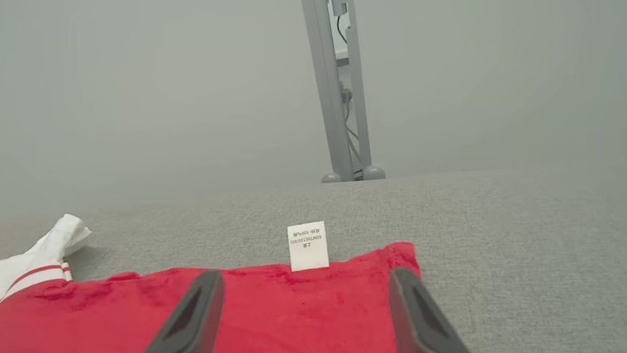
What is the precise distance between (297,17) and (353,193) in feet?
1.208

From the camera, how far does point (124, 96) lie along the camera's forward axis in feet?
2.464

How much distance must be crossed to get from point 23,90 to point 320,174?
0.583 meters

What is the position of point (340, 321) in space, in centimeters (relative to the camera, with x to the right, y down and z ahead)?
(1.5, 8.2, 22.1)

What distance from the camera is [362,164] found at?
75.0 centimetres

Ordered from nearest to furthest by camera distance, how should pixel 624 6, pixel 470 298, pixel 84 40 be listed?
pixel 470 298 → pixel 624 6 → pixel 84 40

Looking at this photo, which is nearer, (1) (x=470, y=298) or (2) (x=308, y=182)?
(1) (x=470, y=298)

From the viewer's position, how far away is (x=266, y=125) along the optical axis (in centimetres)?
73.4

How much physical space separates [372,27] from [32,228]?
53.5 centimetres

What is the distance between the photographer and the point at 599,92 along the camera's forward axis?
0.627 m

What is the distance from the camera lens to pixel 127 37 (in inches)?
27.83

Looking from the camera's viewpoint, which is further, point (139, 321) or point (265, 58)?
point (265, 58)

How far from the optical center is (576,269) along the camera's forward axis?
238 millimetres

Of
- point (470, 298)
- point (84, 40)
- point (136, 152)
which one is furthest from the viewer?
point (136, 152)

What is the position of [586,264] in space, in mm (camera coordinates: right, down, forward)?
(163, 52, 241)

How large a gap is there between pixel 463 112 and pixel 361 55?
18.4 centimetres

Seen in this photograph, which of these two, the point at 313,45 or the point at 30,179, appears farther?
the point at 30,179

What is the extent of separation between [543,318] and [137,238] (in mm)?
331

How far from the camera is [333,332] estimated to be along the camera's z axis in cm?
21.5

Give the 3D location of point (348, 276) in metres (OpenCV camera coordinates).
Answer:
(0.022, 0.062, 0.250)

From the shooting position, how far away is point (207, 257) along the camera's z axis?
31.3cm

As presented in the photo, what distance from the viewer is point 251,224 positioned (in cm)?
35.8

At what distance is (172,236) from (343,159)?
432mm
